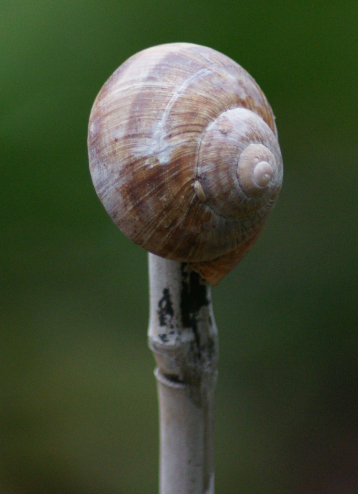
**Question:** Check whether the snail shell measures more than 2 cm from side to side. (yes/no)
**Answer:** Yes

